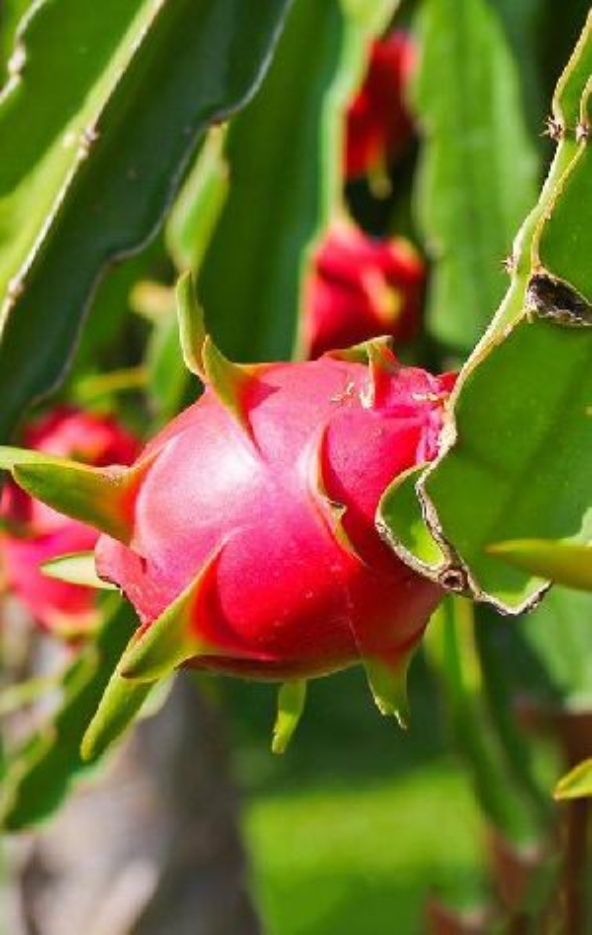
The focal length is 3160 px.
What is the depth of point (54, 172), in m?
1.054
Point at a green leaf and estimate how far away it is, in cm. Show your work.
Position in the image: (478, 722)
Opposite edges: (441, 606), (518, 843)
Size in the image = √((518 − 441)² + (843 − 606)²) = 249 px
Real size ≈ 9.9 cm
Depth = focal length × real size ÷ size in the image = 3160 × 9.9 ÷ 249 = 125.6 cm
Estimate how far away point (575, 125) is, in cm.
85.2
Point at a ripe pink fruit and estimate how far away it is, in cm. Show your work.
Position in the image: (279, 521)
Opposite edges: (156, 675), (389, 352)
Size in the image = √((389 − 156)² + (675 − 352)²) = 398 px
Real size ≈ 10.6 cm
Depth = focal length × real size ÷ size in the image = 3160 × 10.6 ÷ 398 = 84.2 cm
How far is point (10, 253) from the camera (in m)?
1.057
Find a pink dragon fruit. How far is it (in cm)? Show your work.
Position in the image: (379, 107)
Opposite edges: (364, 174), (399, 32)
Size in the image = √((399 − 364)² + (174 − 32)²) = 146 px
Real size ≈ 6.4 cm
Depth = focal length × real size ÷ size in the image = 3160 × 6.4 ÷ 146 = 138.5 cm
